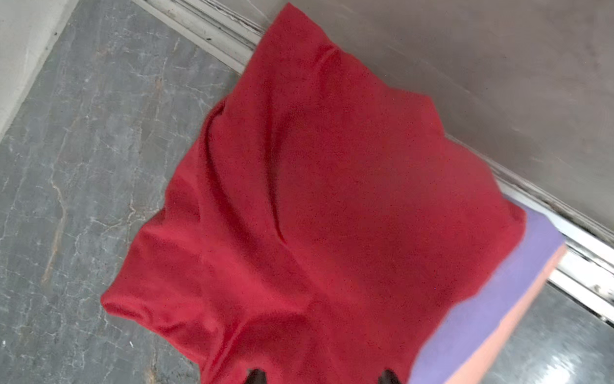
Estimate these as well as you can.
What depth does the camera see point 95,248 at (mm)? 352 mm.
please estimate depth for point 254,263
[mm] 184 mm.
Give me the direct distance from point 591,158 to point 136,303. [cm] 27.9 cm.
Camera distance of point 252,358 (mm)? 188 mm.
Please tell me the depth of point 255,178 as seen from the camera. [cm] 18.2 cm.
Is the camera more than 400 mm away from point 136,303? No.
